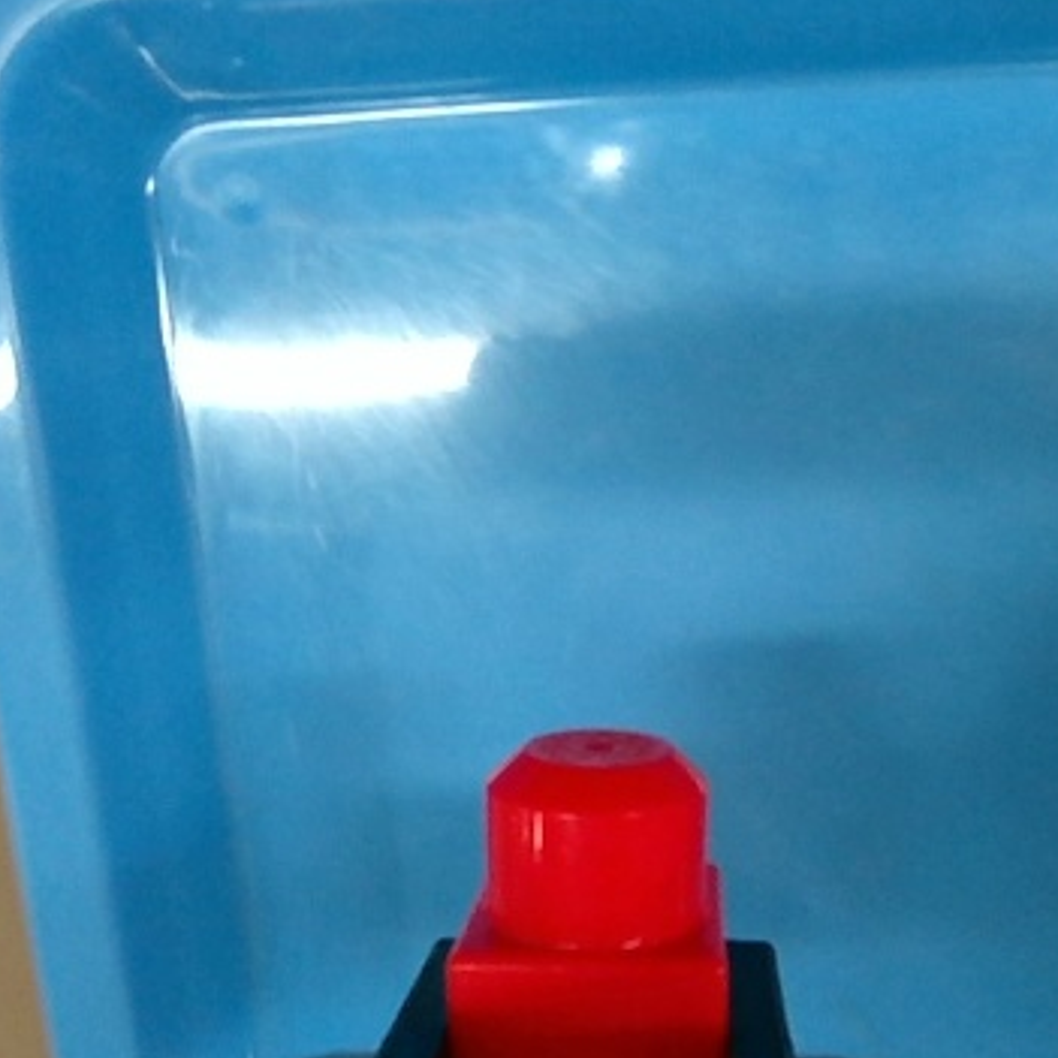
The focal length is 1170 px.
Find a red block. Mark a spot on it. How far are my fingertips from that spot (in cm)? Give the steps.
Where the fingertips would meet: pixel (599, 1054), depth ≈ 16.4 cm
Red block: pixel (586, 963), depth ≈ 12.7 cm
Ahead = object depth - fingertip depth = 12.7 - 16.4 = -3.7 cm
Right of the fingertips ≈ 0.1 cm
Down from the fingertips ≈ -2.4 cm
Total distance = √(ahead² + right² + down²) = √((-3.7)² + 0.1² + (-2.4)²) = 4.4 cm
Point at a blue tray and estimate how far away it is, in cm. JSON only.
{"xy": [981, 357], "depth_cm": 19.6}
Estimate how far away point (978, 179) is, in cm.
19.0
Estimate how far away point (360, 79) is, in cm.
18.1
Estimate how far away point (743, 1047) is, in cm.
13.0
